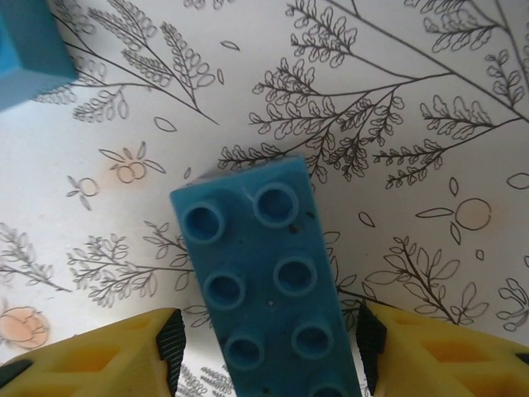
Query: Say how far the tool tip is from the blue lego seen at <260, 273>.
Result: 2.6 centimeters from the fingertips.
